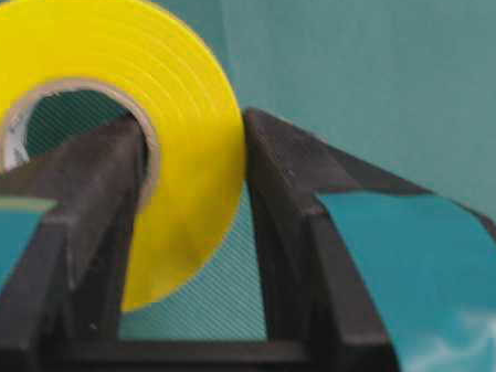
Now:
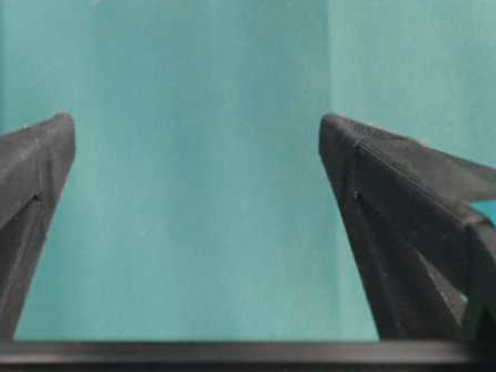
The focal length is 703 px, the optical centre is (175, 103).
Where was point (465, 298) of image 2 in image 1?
on the gripper
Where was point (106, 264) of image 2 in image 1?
out of view
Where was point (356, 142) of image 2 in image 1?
on the gripper
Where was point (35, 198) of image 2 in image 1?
on the gripper
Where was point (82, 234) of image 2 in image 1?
out of view
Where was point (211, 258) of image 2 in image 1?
out of view
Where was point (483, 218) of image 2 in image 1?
on the gripper
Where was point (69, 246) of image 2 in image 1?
out of view
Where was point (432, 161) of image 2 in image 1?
on the gripper
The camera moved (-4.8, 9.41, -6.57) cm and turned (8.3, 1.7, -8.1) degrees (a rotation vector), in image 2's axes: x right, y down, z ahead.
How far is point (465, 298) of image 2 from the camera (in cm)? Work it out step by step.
In image 1: it moves with the camera, so can't triangulate
Estimated depth ≈ 9.2 cm
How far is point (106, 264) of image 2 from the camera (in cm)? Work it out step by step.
In image 1: out of view, so can't triangulate
Estimated depth ≈ 24.7 cm
